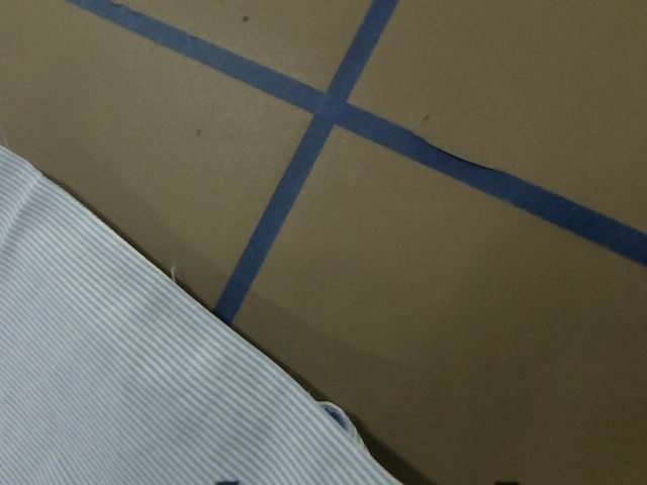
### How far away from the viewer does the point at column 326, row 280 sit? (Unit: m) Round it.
0.19

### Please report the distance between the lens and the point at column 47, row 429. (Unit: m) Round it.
0.21

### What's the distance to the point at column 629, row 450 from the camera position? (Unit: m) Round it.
0.15

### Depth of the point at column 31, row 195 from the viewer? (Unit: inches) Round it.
9

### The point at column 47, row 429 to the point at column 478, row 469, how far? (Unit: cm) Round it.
19

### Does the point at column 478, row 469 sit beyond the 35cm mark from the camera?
No

